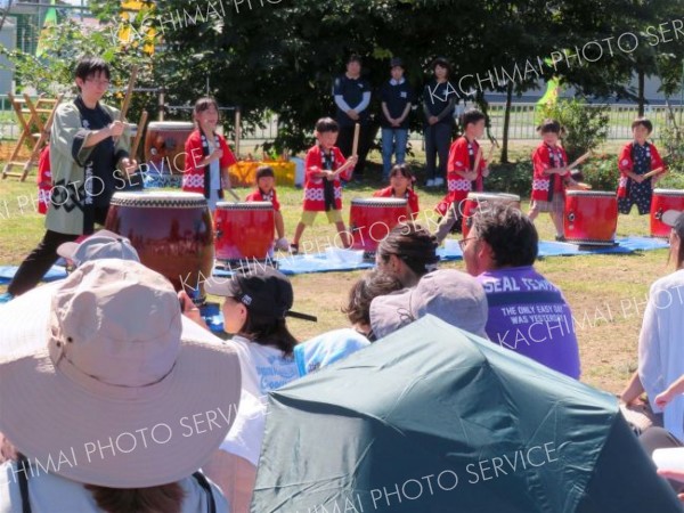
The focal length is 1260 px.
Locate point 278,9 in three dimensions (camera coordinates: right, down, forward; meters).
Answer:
(-0.85, -3.30, 16.81)

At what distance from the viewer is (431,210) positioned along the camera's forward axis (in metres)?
13.6

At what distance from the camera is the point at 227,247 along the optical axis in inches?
381

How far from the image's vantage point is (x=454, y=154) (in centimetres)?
1152

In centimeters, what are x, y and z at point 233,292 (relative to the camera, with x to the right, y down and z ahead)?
(-37, 12, 430)

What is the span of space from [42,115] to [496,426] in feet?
52.8

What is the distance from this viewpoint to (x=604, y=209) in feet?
38.1

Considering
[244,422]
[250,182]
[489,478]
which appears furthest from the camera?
[250,182]

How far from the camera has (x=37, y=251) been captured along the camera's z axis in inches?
303

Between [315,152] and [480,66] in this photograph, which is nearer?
[315,152]

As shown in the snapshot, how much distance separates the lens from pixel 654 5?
1802 cm

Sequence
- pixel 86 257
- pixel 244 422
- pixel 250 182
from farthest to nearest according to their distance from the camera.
pixel 250 182, pixel 86 257, pixel 244 422

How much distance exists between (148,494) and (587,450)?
31.1 inches

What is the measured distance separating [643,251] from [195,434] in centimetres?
979

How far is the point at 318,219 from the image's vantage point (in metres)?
12.9

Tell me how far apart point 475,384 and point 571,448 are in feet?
0.69

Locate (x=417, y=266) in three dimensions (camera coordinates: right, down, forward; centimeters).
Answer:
(28, 4, 472)

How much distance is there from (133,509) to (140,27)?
16.9 meters

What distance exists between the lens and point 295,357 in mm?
3918

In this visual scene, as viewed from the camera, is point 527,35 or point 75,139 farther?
point 527,35

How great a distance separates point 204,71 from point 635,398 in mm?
13458

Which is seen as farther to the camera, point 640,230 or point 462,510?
point 640,230

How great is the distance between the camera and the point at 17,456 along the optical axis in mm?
2115
